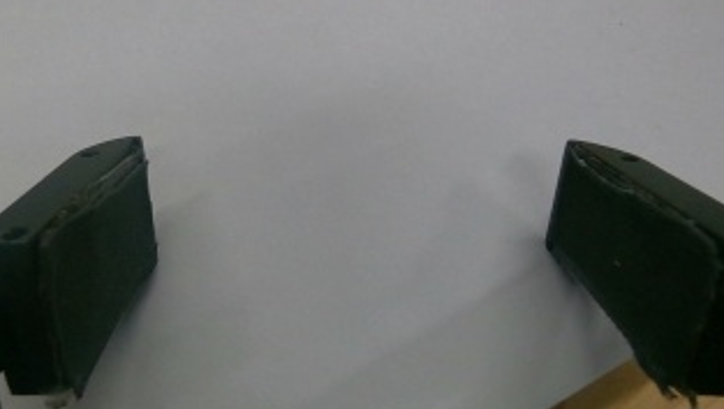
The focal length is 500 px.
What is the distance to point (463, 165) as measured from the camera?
11.5 cm

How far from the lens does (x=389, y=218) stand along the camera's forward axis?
10.6 centimetres

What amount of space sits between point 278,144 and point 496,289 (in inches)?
2.20

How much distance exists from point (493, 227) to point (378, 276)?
2.7 centimetres

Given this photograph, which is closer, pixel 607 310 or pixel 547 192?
pixel 607 310

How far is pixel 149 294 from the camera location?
93mm

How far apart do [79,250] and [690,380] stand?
0.08 m

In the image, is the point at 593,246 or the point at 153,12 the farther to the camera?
the point at 153,12

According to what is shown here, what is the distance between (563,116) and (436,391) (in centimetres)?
7.4

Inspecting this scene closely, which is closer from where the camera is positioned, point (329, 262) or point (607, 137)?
point (329, 262)

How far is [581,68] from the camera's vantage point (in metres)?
0.14

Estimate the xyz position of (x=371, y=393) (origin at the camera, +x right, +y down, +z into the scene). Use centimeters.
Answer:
(0.1, 3.3, 8.8)

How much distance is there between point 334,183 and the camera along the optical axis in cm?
11.0

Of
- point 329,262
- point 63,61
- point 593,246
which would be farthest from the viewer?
point 63,61

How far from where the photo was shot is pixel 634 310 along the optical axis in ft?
0.24

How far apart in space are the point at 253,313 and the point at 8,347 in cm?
4.3

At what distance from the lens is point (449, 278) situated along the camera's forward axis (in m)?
0.10

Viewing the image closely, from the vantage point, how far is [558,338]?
97 mm

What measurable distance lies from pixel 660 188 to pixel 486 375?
43mm

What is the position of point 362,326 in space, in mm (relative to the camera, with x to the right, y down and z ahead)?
(0, 22, 94)

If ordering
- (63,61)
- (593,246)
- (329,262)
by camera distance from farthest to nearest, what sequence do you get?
(63,61), (329,262), (593,246)

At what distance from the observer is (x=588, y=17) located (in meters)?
0.15

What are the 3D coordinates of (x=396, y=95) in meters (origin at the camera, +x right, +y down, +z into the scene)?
(0.008, -0.027, 0.125)
